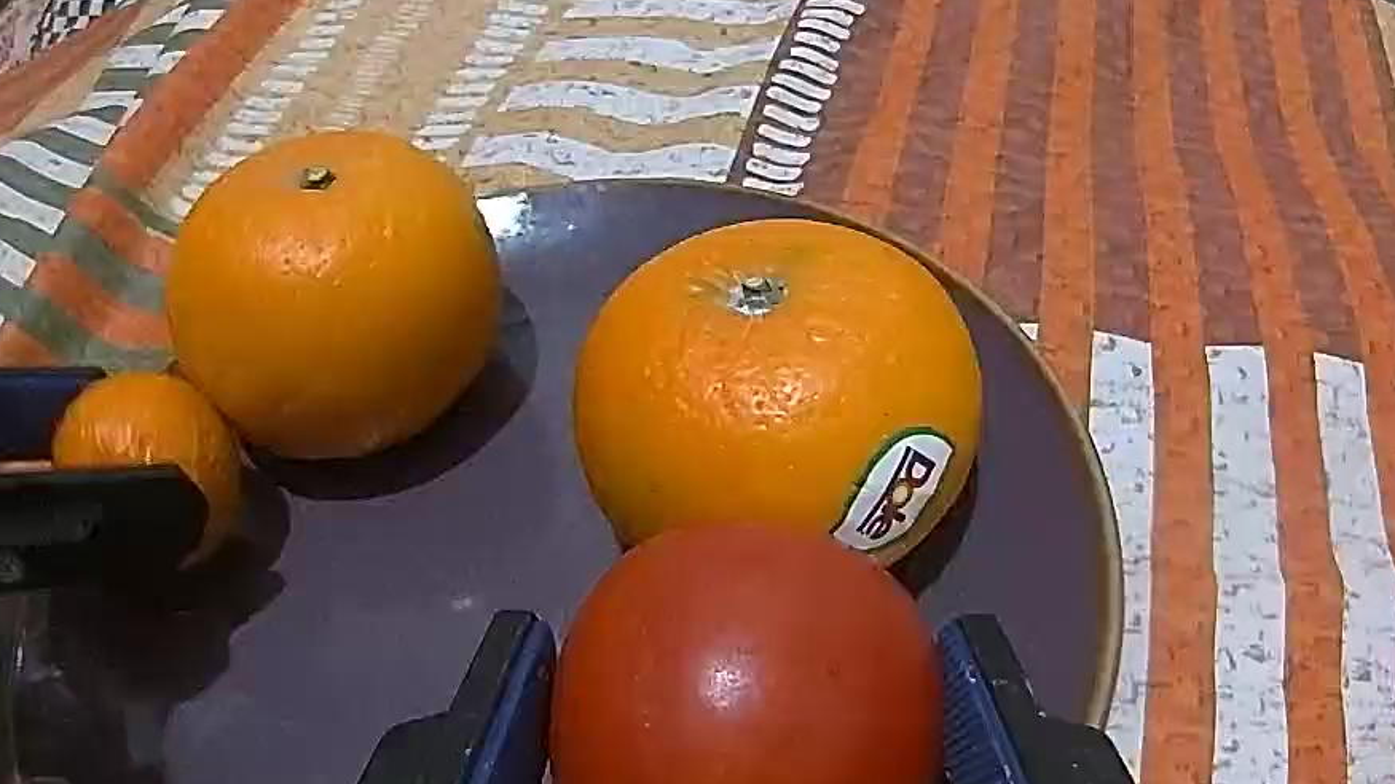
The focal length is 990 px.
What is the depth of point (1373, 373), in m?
0.175
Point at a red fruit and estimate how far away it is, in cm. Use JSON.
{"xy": [743, 687], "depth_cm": 9.4}
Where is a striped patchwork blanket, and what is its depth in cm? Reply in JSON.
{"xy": [1159, 5], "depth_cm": 26.9}
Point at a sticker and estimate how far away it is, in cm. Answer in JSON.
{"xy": [903, 478], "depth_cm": 13.2}
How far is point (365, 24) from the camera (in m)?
0.294
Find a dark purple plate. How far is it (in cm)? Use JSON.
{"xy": [168, 730], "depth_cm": 14.7}
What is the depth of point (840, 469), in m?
0.130
